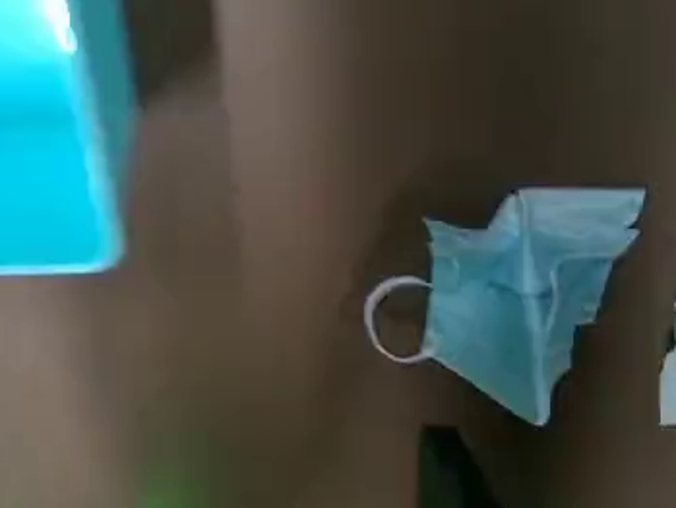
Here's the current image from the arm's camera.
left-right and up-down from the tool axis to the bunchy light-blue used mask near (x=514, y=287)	5.4 inches to the right and 0.9 inches down
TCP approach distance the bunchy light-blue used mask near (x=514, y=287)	8.3 inches
